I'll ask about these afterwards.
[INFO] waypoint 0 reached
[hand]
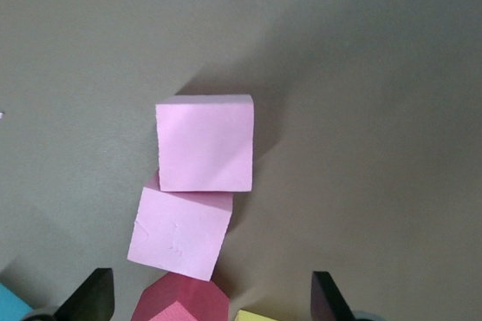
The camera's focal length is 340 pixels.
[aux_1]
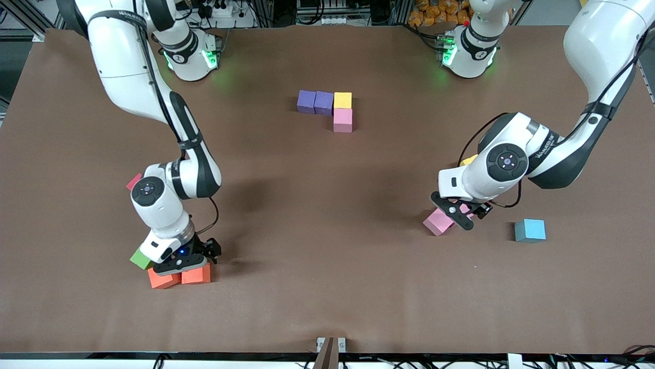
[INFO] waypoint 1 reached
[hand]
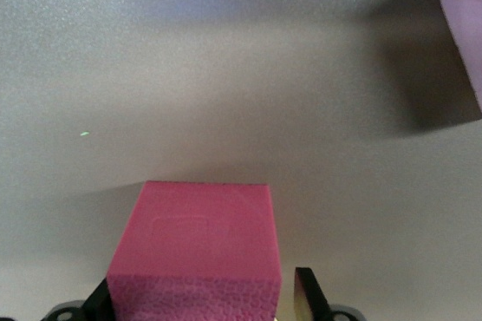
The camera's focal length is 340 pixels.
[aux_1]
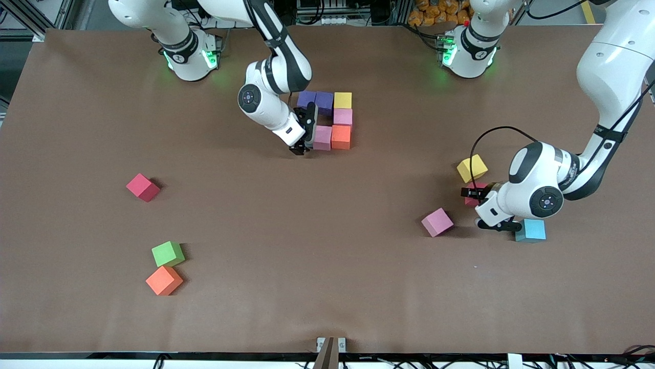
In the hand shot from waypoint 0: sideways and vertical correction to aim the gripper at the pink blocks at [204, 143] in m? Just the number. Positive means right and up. [-0.009, 0.069]
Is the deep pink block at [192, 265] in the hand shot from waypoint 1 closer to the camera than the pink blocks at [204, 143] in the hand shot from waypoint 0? yes
